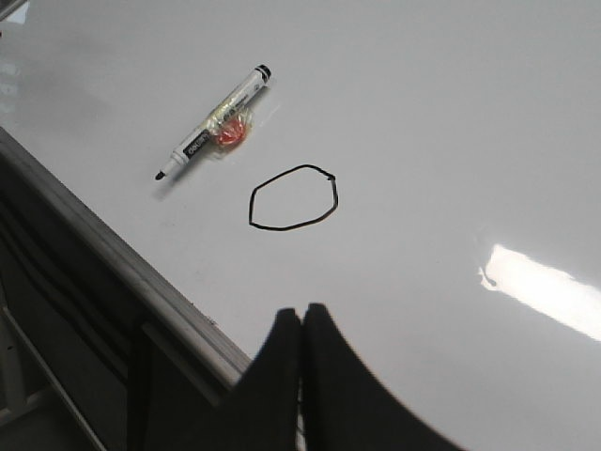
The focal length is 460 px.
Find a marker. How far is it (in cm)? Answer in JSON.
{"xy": [247, 89], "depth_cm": 40.7}
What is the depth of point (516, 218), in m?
0.31
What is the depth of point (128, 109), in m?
0.47
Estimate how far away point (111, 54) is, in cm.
51.7
